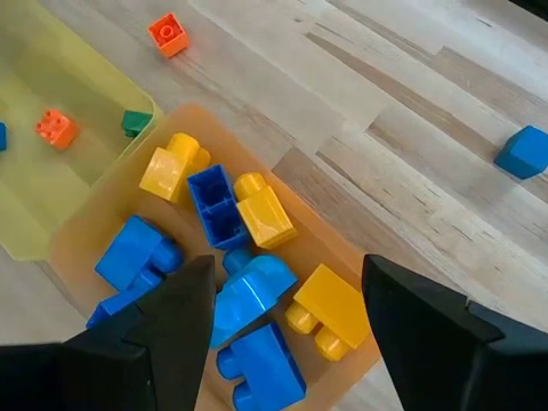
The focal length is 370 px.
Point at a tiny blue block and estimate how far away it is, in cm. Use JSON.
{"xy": [226, 233], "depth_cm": 31.3}
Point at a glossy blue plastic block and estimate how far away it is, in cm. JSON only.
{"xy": [263, 277], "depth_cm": 30.0}
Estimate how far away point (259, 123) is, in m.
0.374
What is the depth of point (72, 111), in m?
0.415
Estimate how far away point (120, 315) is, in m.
0.069
